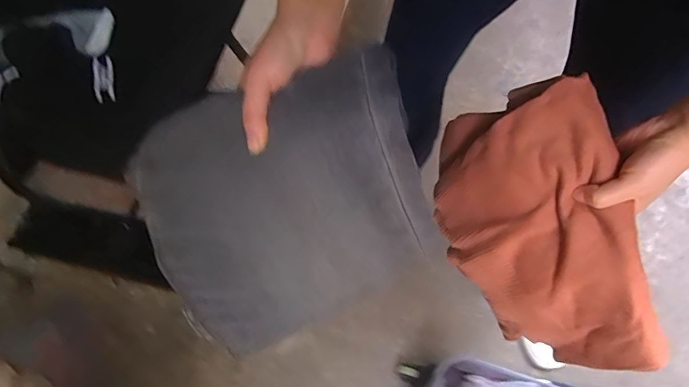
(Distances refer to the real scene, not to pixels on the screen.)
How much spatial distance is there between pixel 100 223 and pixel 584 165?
1.025 m

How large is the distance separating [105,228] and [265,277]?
0.795 meters

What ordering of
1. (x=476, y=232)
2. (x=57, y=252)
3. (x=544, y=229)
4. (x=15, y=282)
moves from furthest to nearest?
1. (x=15, y=282)
2. (x=57, y=252)
3. (x=476, y=232)
4. (x=544, y=229)

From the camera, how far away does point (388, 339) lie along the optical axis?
3.218 feet

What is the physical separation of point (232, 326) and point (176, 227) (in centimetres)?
10.6

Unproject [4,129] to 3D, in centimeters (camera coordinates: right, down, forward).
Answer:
(-55.3, -10.4, 72.4)

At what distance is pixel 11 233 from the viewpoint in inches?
40.80

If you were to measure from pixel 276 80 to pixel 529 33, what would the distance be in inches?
46.56

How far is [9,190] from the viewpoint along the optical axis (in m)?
1.013

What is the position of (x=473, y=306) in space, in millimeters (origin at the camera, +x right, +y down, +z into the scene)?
(287, 253, 991)

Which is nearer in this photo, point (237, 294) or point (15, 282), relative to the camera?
point (237, 294)

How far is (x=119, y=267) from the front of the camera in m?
0.959

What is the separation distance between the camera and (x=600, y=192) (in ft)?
1.316

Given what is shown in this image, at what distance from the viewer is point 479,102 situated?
4.151 ft

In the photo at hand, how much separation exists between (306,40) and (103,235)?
0.867 metres

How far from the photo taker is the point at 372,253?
1.358 feet

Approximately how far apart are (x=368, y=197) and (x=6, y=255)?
1.051m

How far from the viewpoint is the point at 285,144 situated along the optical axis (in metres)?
0.351

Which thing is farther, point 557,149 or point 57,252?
point 57,252

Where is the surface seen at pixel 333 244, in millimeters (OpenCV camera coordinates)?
(-10, 47, 407)

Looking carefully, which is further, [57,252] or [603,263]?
[57,252]

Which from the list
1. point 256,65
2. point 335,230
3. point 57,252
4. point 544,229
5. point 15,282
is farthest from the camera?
point 15,282

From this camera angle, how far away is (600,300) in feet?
1.370
